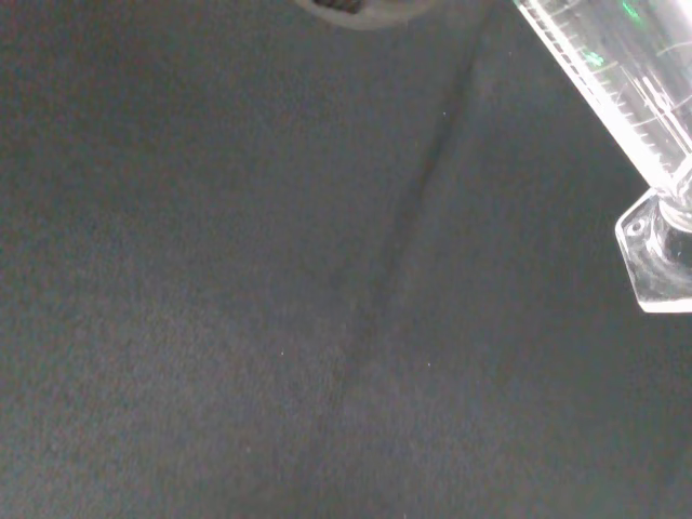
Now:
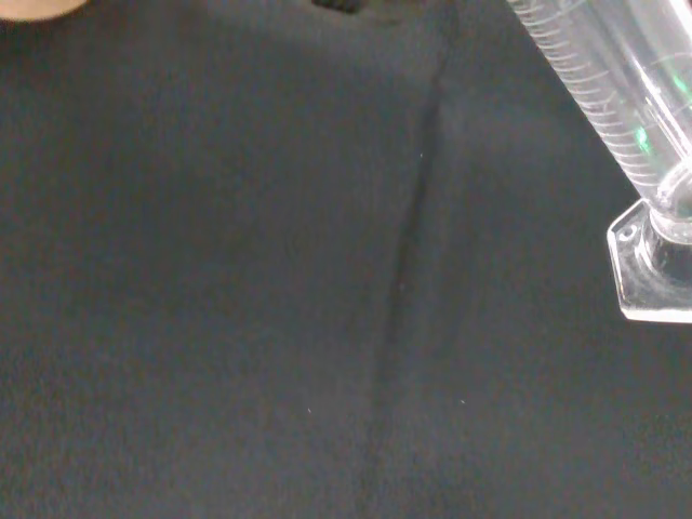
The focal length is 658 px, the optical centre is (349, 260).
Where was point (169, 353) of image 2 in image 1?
[152, 276]
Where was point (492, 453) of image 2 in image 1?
[445, 414]
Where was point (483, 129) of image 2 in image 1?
[512, 96]
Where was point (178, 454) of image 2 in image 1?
[147, 378]
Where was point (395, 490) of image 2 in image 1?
[349, 437]
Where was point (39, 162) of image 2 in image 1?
[37, 46]
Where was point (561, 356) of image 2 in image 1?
[529, 334]
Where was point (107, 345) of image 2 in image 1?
[88, 259]
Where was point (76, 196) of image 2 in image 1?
[74, 92]
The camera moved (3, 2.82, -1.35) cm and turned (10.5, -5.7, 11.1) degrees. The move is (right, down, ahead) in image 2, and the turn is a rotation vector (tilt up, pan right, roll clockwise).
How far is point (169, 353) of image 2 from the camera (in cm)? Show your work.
Match in image 1: (152, 276)
Lens distortion: small
Corrected for the turn = (152, 276) rotated by (-10.5, 5.7, -11.1) degrees = (235, 428)
Shift in y = 428 − 353 = 75 px
Pixels from centre = 428 − 260 = 168 px
Depth = (focal length × move down − pixels from centre × move ahead) ÷ shift = (658 × 2.82 − 168 × (-1.35)) ÷ 75 = (1855.56 − (-226.8)) ÷ 75 = 2082.36 ÷ 75 = 27.8 cm
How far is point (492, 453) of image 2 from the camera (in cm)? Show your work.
Match in image 1: (445, 414)
Lens distortion: small
Corrected for the turn = (445, 414) rotated by (-10.5, 5.7, -11.1) degrees = (564, 522)
Shift in x = 564 − 492 = 72 px
Pixels from centre = 564 − 349 = 215 px
Depth = (focal length × move right − pixels from centre × move ahead) ÷ shift = (658 × 3 − 215 × (-1.35)) ÷ 72 = (1974 − (-290.25)) ÷ 72 = 2264.25 ÷ 72 = 31.4 cm
